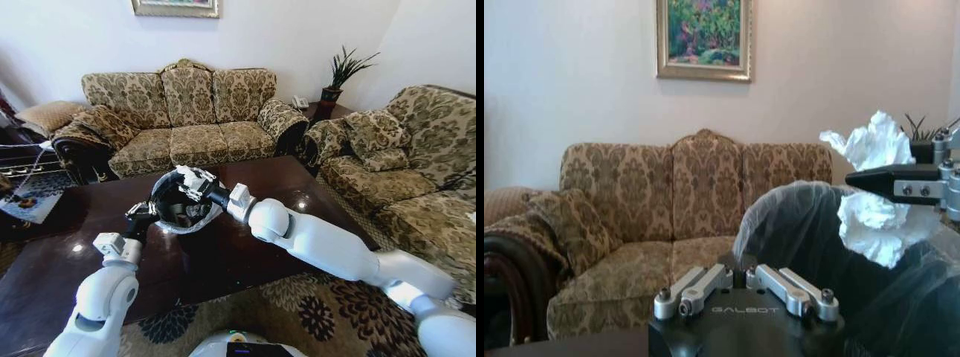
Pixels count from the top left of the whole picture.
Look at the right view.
> Let me check the distance from the surface at column 927, row 84 to the surface at column 649, row 17. A rough figure will do.
2.8m.
> I want to know how far the surface at column 703, row 103 is from the camera. A rough figure will do.
2.1m.
> From where this photo was taken, how far away is the surface at column 927, row 84? A rough figure will do.
2.5m.
